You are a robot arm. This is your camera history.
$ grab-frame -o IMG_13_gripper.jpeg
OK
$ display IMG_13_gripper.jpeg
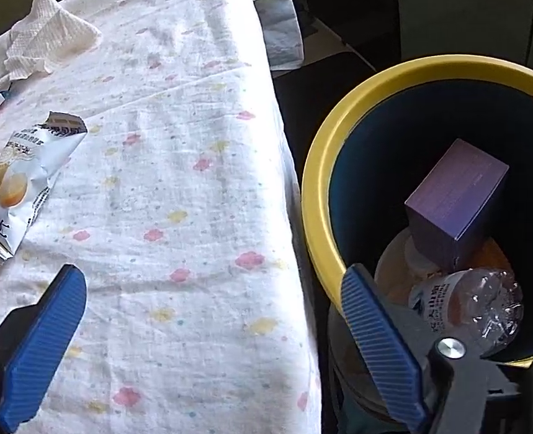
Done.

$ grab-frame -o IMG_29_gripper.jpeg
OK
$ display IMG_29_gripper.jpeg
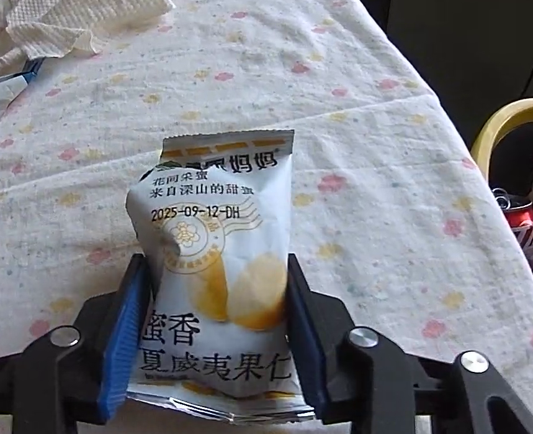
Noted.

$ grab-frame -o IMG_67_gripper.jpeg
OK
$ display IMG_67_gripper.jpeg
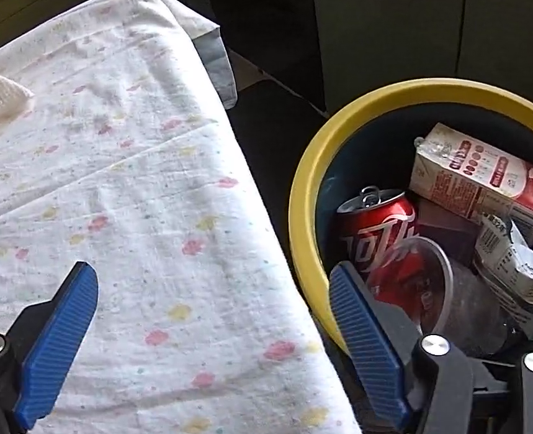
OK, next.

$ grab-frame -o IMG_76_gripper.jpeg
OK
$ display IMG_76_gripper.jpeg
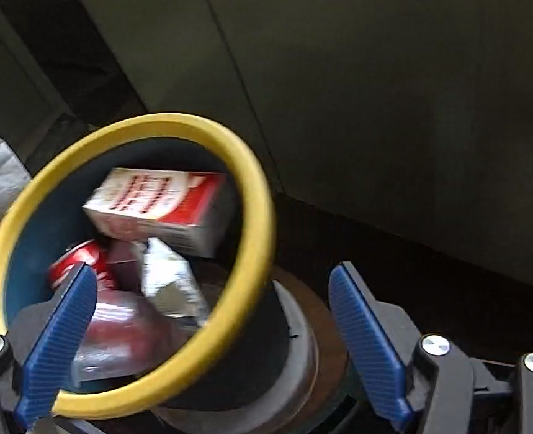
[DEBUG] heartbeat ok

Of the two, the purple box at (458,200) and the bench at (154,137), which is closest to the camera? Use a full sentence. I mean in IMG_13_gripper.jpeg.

Between the purple box at (458,200) and the bench at (154,137), the one closer to the camera is the bench.

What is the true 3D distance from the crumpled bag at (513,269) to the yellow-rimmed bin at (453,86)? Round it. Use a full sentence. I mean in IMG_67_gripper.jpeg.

Taking depth into account, the crumpled bag at (513,269) and the yellow-rimmed bin at (453,86) are 0.14m apart.

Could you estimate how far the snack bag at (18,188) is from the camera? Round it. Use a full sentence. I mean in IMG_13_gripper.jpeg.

The camera is separated from the snack bag at (18,188) by 0.18m.

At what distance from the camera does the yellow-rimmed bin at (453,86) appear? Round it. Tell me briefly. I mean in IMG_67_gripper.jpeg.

The depth of the yellow-rimmed bin at (453,86) is 0.26m.

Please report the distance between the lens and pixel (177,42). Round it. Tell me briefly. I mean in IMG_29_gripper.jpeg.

Along the camera's viewing axis, pixel (177,42) is 0.21m out.

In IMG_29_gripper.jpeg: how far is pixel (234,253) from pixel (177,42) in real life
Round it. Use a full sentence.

A straight line from pixel (177,42) to pixel (234,253) would be 0.16m long.

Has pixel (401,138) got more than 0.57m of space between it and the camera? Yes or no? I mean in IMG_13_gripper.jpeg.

No

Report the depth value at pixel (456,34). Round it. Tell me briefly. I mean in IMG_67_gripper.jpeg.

Pixel (456,34) has a depth from the camera of 0.53m.

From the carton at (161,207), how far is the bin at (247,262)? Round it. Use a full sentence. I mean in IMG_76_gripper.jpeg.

In the real scene, the carton at (161,207) and the bin at (247,262) are separated by 0.10m, point to point.

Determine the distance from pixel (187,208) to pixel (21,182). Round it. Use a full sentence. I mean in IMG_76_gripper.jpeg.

A straight line from pixel (187,208) to pixel (21,182) would be 0.41m long.

